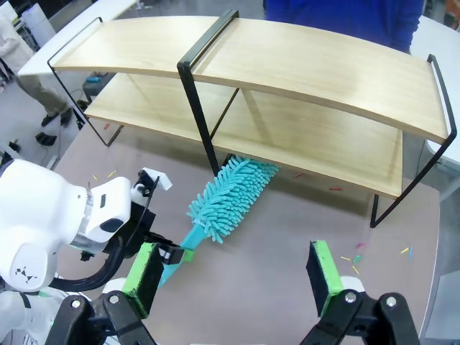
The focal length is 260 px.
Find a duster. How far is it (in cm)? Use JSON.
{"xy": [228, 196], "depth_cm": 50.5}
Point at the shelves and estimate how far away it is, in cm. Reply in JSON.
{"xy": [302, 65], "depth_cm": 35.4}
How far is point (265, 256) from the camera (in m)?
0.560
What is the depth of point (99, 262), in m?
0.597
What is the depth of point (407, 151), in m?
1.431
